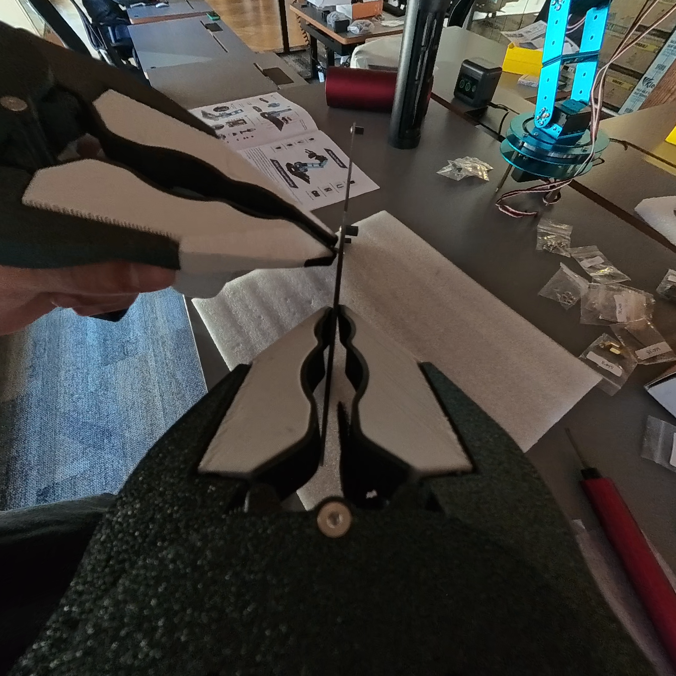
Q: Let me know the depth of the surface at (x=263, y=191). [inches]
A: Maybe 4.6 in.
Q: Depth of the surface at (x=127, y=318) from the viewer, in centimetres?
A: 162.5 cm or so.
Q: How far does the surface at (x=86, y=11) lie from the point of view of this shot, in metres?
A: Around 2.489 m.
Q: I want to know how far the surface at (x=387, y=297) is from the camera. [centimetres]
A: Around 32.0 cm.
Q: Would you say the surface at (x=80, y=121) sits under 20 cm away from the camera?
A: Yes.
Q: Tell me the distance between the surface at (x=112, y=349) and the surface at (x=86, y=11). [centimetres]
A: Roughly 324.5 cm in a straight line.
